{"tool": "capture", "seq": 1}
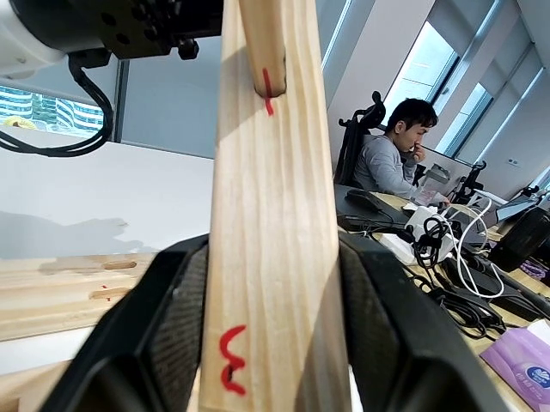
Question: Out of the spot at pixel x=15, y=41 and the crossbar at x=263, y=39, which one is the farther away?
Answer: The spot at pixel x=15, y=41

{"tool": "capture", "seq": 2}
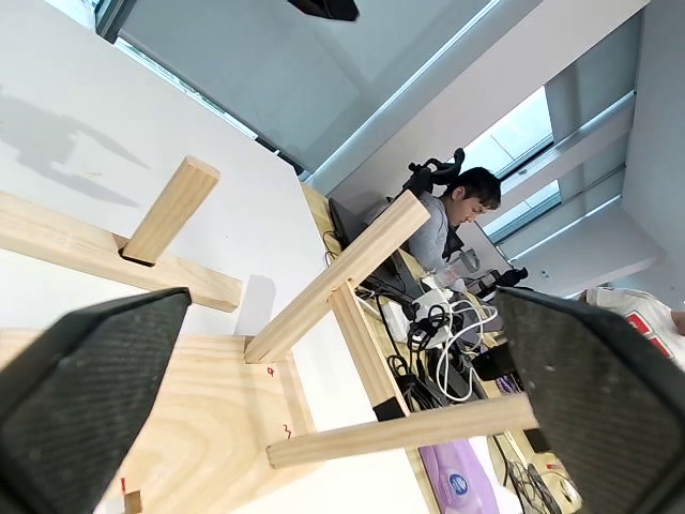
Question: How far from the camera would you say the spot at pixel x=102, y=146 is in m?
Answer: 0.360m

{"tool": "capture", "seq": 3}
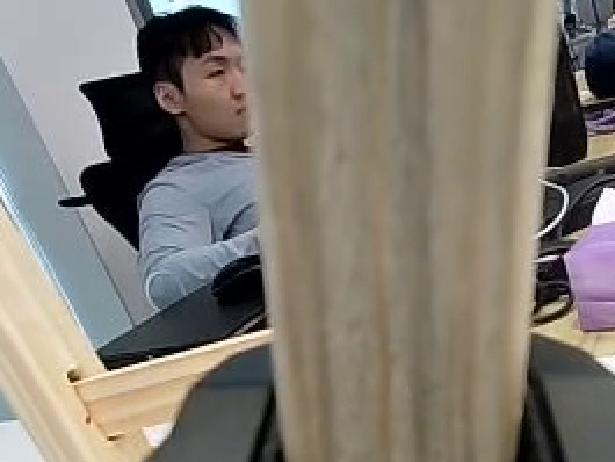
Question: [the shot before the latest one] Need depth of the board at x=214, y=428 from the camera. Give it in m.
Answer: 0.246m

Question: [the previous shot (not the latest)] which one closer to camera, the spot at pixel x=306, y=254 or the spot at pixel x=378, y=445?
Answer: The spot at pixel x=378, y=445

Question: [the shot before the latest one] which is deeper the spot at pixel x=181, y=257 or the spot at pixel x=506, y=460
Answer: The spot at pixel x=506, y=460

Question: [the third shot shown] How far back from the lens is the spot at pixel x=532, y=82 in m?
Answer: 0.058m

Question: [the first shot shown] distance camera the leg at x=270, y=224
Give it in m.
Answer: 0.085m

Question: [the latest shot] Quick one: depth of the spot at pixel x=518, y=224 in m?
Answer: 0.062m

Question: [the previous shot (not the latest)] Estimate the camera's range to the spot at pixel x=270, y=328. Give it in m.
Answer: 0.314m

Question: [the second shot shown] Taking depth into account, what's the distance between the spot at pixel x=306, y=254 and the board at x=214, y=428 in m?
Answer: 0.358m

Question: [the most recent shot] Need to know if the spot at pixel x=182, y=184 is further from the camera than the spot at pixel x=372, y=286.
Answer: Yep

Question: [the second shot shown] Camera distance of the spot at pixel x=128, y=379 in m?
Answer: 0.068m

